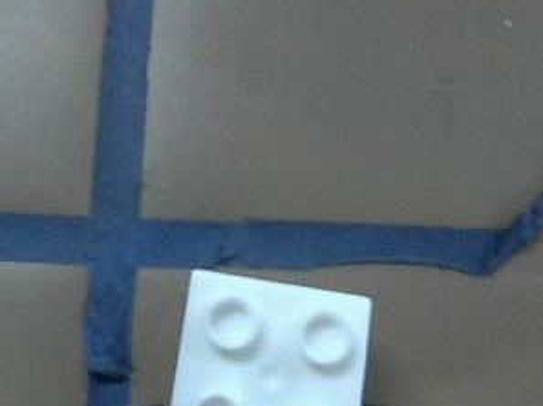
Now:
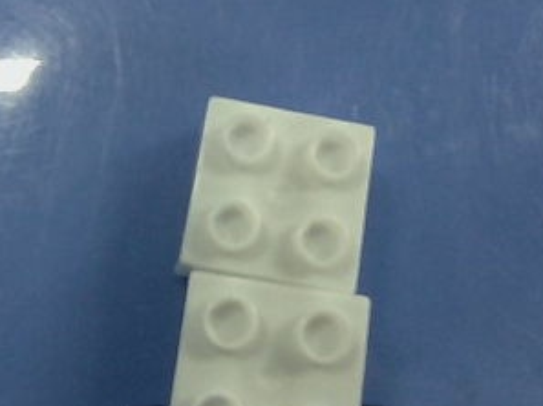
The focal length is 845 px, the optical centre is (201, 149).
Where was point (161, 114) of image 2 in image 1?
out of view
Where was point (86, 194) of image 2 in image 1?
out of view
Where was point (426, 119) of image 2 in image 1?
out of view
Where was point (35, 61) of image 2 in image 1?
out of view
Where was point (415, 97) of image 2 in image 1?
out of view
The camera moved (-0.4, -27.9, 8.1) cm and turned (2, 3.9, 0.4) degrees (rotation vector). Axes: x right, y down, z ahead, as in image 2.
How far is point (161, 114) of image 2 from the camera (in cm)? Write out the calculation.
Same point in image 1: out of view, so can't triangulate
Estimated depth ~ 17.6 cm
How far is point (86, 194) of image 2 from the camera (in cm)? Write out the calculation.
Same point in image 1: out of view, so can't triangulate
Estimated depth ~ 17.0 cm
